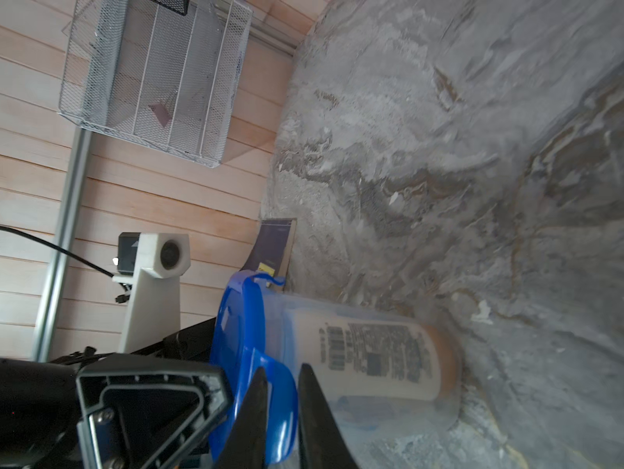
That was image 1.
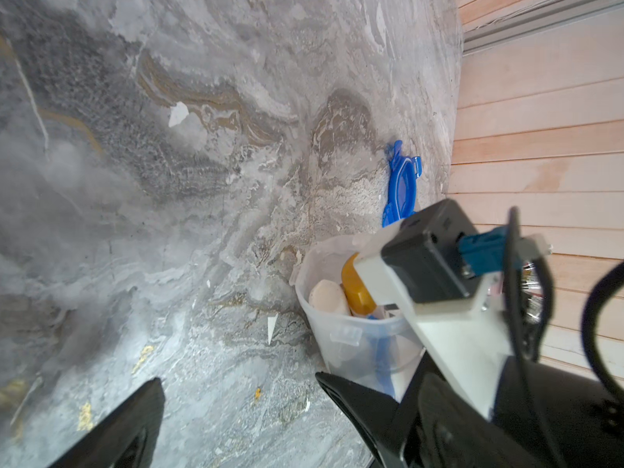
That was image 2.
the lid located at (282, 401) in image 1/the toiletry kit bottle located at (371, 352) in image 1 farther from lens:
toiletry kit bottle
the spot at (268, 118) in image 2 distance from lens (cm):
16.0
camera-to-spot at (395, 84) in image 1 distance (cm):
28.5
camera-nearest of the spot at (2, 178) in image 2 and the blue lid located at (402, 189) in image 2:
spot at (2, 178) in image 2
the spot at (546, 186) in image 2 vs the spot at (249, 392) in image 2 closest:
spot at (249, 392) in image 2
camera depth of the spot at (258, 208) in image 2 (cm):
15.9
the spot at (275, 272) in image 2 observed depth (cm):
17.7
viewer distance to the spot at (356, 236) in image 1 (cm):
30.0
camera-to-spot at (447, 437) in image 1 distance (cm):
17.8
